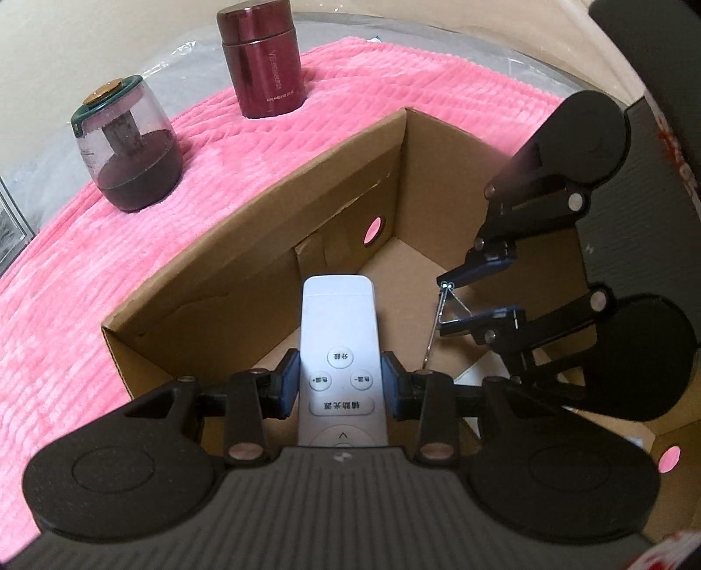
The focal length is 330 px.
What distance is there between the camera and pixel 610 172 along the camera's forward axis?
0.090 m

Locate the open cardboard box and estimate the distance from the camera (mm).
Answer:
(246,262), 158 mm

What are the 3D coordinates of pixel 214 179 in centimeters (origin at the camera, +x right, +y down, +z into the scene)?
(-15.6, -11.9, 36.0)

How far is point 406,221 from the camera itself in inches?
10.58

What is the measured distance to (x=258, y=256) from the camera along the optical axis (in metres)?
0.162

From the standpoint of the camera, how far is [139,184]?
33.1 centimetres

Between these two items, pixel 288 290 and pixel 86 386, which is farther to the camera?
pixel 86 386

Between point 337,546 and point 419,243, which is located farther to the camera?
point 419,243

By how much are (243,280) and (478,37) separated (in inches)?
35.90

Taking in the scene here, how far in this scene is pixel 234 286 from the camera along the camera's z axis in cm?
16.1

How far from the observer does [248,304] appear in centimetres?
17.9

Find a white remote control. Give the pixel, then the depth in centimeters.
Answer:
(338,346), 15.6 centimeters

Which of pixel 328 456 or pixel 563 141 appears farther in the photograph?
pixel 563 141

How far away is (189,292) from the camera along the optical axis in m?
0.138

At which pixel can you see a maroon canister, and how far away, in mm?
(265, 57), 382 mm

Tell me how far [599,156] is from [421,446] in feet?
0.405

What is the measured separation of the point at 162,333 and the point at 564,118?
209mm

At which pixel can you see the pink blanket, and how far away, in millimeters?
(65,272), 305 millimeters

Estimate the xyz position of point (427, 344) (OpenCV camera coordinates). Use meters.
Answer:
(0.063, 0.049, 0.237)

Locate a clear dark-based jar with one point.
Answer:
(127,148)

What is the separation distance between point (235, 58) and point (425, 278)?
0.411 meters

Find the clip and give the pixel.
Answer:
(445, 307)

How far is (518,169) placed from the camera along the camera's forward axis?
136mm
